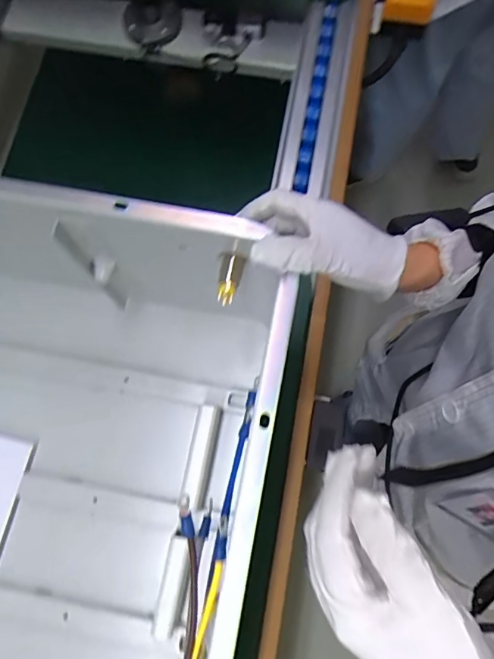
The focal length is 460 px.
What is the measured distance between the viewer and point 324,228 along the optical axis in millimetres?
337

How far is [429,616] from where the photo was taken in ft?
0.696

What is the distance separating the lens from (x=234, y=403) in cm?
50.0

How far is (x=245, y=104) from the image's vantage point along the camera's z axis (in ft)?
3.086

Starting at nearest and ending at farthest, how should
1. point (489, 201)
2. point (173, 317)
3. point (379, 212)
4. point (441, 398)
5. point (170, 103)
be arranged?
point (441, 398) → point (489, 201) → point (173, 317) → point (170, 103) → point (379, 212)

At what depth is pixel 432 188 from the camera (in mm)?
1457

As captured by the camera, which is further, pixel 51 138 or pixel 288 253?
pixel 51 138

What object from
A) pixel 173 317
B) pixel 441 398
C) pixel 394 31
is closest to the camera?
pixel 441 398

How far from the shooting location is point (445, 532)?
0.428m

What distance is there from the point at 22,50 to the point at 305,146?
0.514m

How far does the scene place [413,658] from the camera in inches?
8.43

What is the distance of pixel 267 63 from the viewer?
0.791 m

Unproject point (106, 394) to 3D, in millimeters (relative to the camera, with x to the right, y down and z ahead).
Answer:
(-153, 70, 499)

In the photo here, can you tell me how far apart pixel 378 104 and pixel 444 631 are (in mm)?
1104

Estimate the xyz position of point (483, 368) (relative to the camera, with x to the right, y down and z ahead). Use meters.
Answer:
(0.169, 0.028, 0.329)

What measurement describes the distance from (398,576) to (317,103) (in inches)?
25.35

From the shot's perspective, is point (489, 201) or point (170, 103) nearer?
point (489, 201)

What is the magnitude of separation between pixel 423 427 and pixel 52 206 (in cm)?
37.0

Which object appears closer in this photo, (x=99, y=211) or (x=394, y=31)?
(x=99, y=211)

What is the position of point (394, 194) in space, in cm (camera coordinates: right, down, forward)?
(46.0, -42.2, 143.1)

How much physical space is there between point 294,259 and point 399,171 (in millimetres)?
1223

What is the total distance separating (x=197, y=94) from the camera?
3.150 feet

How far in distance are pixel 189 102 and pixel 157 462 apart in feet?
2.635
